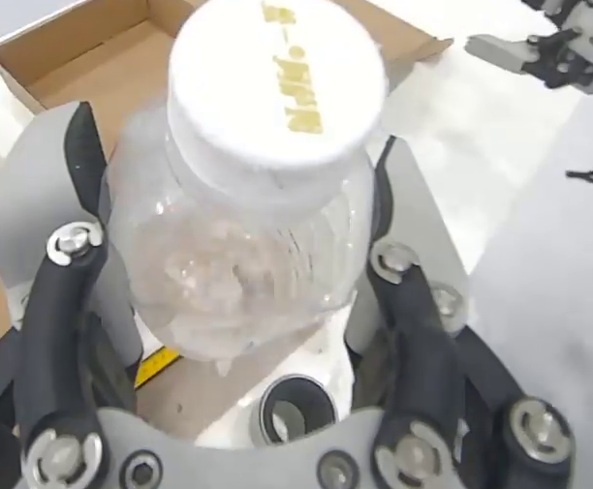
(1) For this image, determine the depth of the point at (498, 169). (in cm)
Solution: 54.0 cm
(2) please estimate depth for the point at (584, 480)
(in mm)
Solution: 1126 mm
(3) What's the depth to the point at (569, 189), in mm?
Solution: 1500 mm
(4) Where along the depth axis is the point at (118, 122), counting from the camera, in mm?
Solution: 488 mm
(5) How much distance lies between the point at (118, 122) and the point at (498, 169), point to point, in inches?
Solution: 17.1 in
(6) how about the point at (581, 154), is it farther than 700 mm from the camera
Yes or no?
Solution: yes
